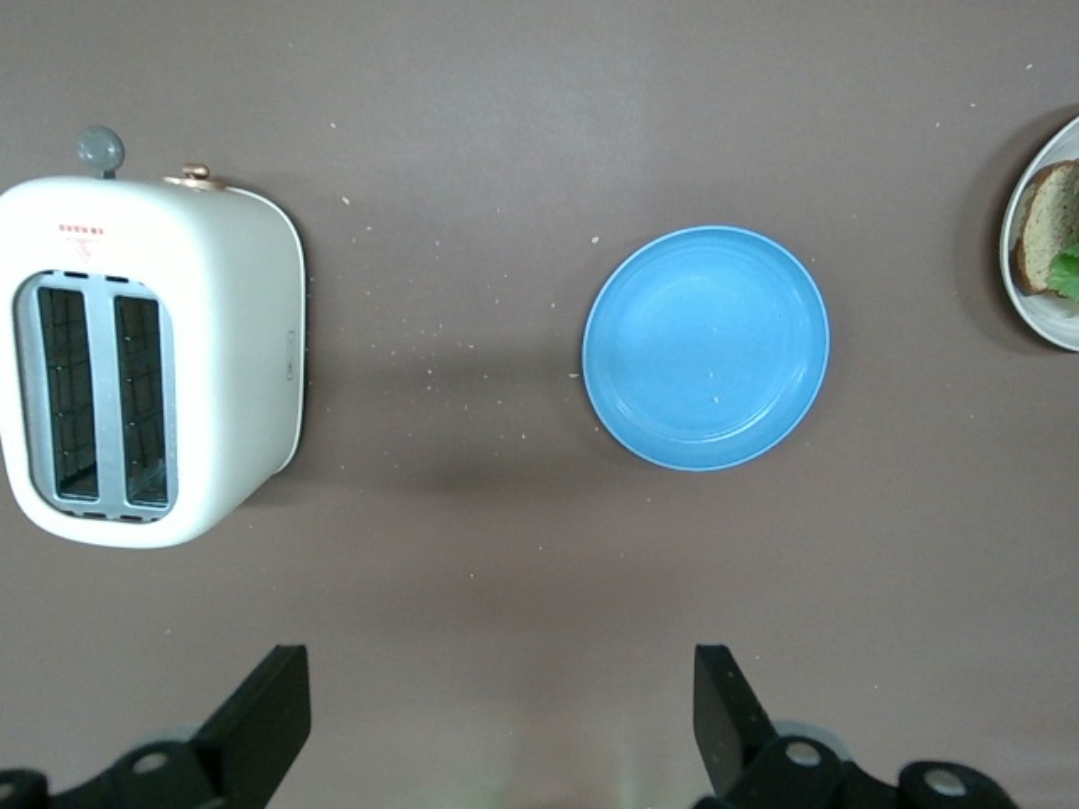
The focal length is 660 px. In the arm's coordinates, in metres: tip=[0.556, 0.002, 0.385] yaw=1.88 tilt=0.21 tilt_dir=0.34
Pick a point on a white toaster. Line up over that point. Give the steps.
White toaster: at (145, 336)
Where the gripper would land: (527, 346)
Offset right in the picture: about -0.235 m
Offset up in the picture: about 0.039 m
Picture right, in the arm's axes = (cos(yaw), sin(yaw)) = (cos(1.88), sin(1.88)) = (-0.304, 0.953)
Picture up, in the arm's axes = (-sin(yaw), cos(yaw)) = (-0.953, -0.304)
Move = offset right * picture right + offset up * picture up = -0.235 * (-0.304, 0.953) + 0.039 * (-0.953, -0.304) = (0.034, -0.236) m
Target = tip + move = (0.556, 0.002) + (0.034, -0.236) = (0.590, -0.234) m
Distance to move = sqrt(0.034^2 + (-0.236)^2) = 0.238 m
Lined up already (within 0.02 m)? 0.238 >= 0.02, so no
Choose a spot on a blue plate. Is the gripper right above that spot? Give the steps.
Blue plate: at (707, 346)
Where the gripper would land: (527, 346)
Offset right in the picture: about 0.148 m
Offset up in the picture: about -0.003 m
Picture right, in the arm's axes = (cos(yaw), sin(yaw)) = (cos(1.88), sin(1.88)) = (-0.304, 0.953)
Picture up, in the arm's axes = (-sin(yaw), cos(yaw)) = (-0.953, -0.304)
Move = offset right * picture right + offset up * picture up = 0.148 * (-0.304, 0.953) + (-0.003) * (-0.953, -0.304) = (-0.042, 0.142) m
Target = tip + move = (0.556, 0.002) + (-0.042, 0.142) = (0.514, 0.144) m
Distance to move = sqrt((-0.042)^2 + 0.142^2) = 0.148 m
Lined up (within 0.02 m)? 0.148 >= 0.02, so no
